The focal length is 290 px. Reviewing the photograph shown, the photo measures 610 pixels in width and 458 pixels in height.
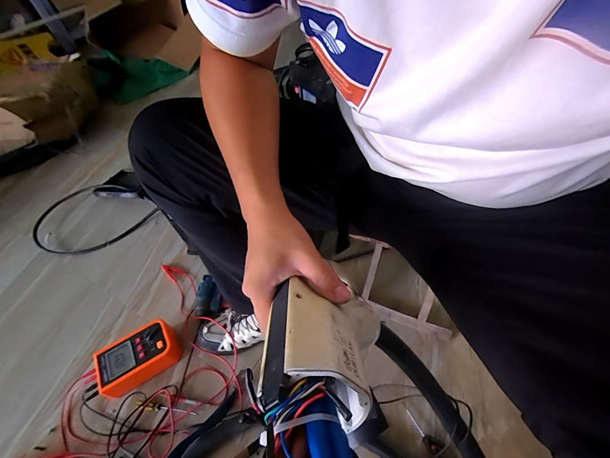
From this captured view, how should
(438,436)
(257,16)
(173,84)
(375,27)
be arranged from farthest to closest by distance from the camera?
1. (173,84)
2. (438,436)
3. (257,16)
4. (375,27)

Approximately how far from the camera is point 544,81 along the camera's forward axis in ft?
0.62

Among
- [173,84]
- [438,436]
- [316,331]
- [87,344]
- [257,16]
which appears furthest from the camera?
[173,84]

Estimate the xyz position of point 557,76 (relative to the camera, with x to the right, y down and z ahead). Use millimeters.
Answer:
(158, -95, 182)

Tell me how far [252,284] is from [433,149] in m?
0.23

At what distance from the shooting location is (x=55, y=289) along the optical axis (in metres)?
0.91

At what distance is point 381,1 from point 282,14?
11.3 centimetres

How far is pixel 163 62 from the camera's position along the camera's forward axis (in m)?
1.97

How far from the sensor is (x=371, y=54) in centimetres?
24.8

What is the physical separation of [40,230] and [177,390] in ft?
2.76

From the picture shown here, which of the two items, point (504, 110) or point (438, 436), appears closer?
point (504, 110)

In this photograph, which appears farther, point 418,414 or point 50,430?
point 50,430

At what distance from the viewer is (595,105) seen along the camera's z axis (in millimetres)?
173

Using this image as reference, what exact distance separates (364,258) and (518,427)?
473 millimetres

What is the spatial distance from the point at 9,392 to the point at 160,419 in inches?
15.46

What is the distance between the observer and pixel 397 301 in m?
0.74

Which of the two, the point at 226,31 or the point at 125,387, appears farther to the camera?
the point at 125,387

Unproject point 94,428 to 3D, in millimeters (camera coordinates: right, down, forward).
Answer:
(-454, 435, 633)

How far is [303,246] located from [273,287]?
0.156 ft

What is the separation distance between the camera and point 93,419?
2.095 feet

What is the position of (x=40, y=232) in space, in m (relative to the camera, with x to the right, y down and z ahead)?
(-0.928, 0.016, 1.055)

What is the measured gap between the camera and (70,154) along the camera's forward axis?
1.41 meters

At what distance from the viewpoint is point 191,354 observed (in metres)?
0.69
